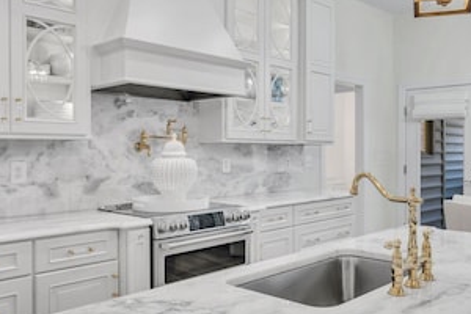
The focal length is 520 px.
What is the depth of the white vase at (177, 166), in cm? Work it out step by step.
Endpoints: (175, 133), (175, 199)
Real size ~ 38.8 cm
Size in the image = 199 - 133 = 66 px
Depth = focal length * real size / size in the image = 520 * 38.8 / 66 = 305.7 cm
